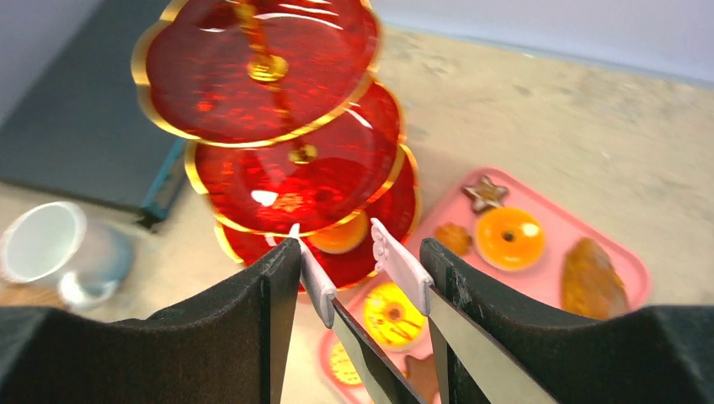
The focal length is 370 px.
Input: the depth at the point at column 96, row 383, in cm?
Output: 4.1 cm.
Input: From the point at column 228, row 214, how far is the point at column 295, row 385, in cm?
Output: 19.2 cm.
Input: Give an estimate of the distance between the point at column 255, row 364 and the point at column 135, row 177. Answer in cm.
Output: 45.1 cm.
